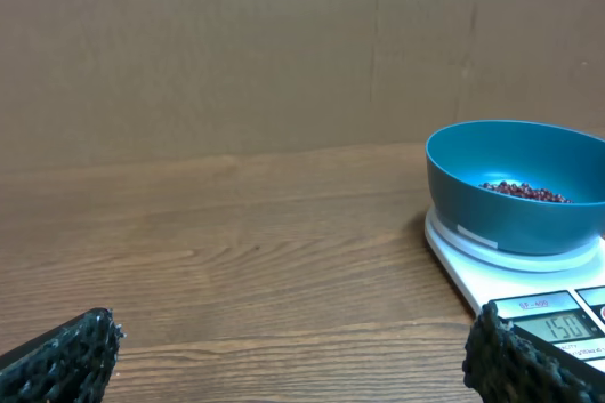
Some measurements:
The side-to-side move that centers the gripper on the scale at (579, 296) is 22.0 centimetres right.
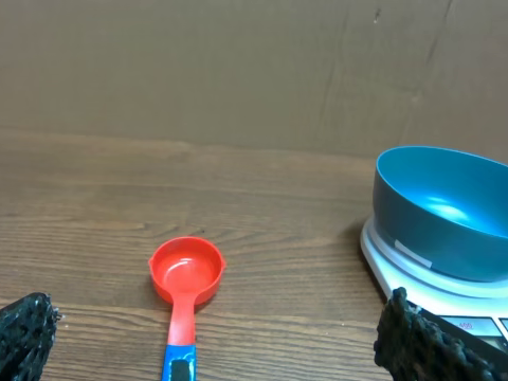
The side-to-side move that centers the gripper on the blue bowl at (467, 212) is 27.3 centimetres right.
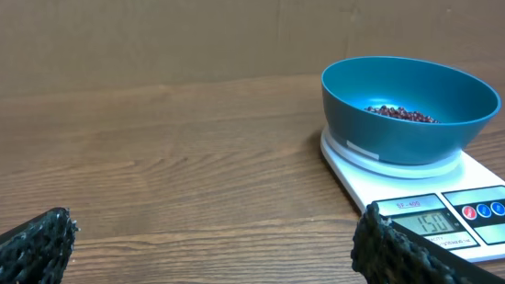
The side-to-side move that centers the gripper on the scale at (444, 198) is 22.0 centimetres right.
